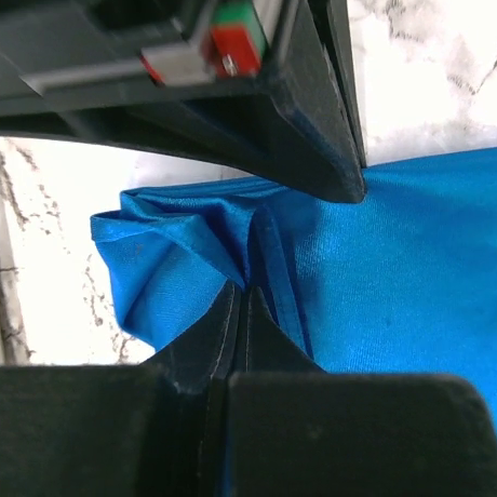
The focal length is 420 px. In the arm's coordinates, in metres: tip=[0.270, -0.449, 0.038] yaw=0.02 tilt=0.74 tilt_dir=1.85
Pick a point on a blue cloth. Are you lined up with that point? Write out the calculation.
Blue cloth: pixel (466, 270)
Going straight down, the gripper lands at: (257, 283)
Gap right in the image: about 0.075 m
Gap up in the image: about 0.009 m
Image right, in the arm's axes = (cos(yaw), sin(yaw)) = (cos(0.02), sin(0.02)) = (1.000, 0.020)
Image up, in the arm's axes = (-sin(yaw), cos(yaw)) = (-0.020, 1.000)
Move = gap right * image right + gap up * image up = 0.075 * (1.000, 0.020) + 0.009 * (-0.020, 1.000) = (0.075, 0.010) m
Goal = tip + move = (0.270, -0.449) + (0.075, 0.010) = (0.345, -0.439) m
Length of the move = sqrt(0.075^2 + 0.010^2) = 0.076 m
Lined up (within 0.02 m)? 0.076 >= 0.02, so no
